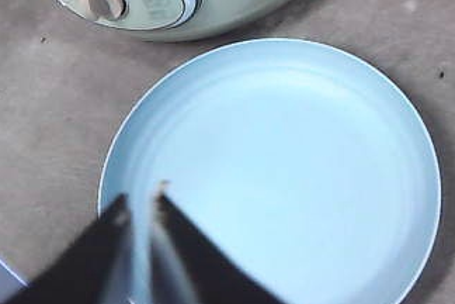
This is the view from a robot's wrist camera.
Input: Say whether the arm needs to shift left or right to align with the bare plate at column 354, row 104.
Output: Right
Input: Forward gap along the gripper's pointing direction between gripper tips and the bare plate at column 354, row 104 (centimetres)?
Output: ~25 centimetres
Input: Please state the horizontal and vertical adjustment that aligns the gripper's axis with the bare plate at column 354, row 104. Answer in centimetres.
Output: 13 centimetres to the right and 8 centimetres down
